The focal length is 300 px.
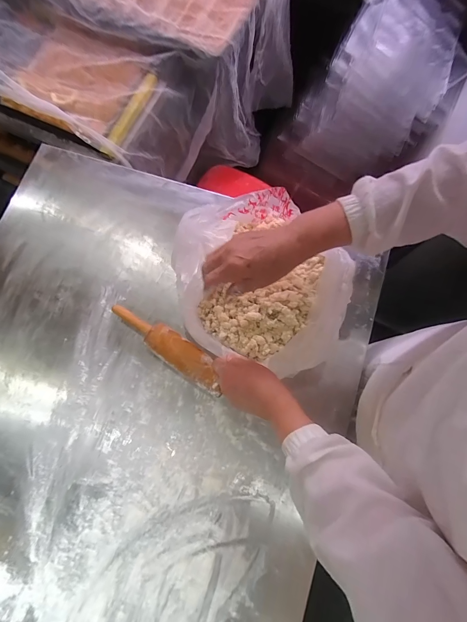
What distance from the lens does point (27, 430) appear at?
552 millimetres

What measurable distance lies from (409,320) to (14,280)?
4.020 feet

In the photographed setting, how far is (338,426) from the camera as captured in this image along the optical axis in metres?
0.565

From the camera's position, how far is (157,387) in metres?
0.563

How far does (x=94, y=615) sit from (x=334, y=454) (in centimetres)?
49.4

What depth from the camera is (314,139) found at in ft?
2.986

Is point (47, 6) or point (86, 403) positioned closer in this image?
point (86, 403)

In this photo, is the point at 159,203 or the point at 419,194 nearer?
the point at 419,194

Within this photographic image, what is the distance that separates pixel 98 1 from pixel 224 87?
348 millimetres

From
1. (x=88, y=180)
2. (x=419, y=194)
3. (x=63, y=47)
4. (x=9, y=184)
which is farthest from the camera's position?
(x=9, y=184)

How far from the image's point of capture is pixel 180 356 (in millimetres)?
518

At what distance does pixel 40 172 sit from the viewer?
0.667 meters

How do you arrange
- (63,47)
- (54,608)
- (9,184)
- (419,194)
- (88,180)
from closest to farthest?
(419,194)
(54,608)
(88,180)
(63,47)
(9,184)

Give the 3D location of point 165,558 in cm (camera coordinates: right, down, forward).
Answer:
(-11.2, 40.8, 50.0)

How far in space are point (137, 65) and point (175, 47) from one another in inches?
3.94

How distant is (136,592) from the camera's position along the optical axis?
0.490 metres

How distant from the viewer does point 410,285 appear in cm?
104.3

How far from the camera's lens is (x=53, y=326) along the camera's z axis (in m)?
0.597

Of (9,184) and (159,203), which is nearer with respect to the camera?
(159,203)

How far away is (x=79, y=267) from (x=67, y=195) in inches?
6.65

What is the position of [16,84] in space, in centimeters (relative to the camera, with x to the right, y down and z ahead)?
(-51.1, -53.4, 71.6)

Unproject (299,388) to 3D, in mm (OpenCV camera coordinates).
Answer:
(123, 143, 562)

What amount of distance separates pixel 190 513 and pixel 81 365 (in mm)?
328
